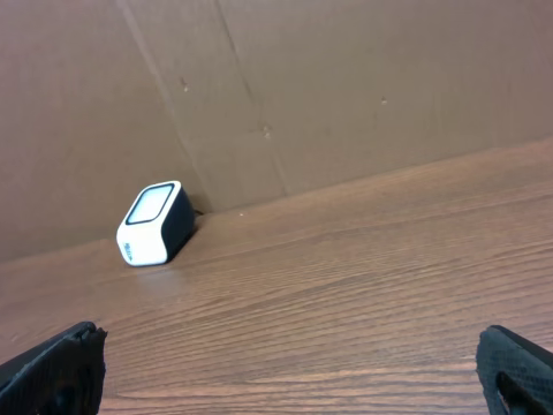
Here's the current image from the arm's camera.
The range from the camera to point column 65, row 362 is 3.2 inches.
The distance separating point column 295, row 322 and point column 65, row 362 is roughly 12.3 inches.
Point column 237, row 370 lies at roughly 13.6 inches from the camera.
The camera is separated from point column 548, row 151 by 19.4 inches.
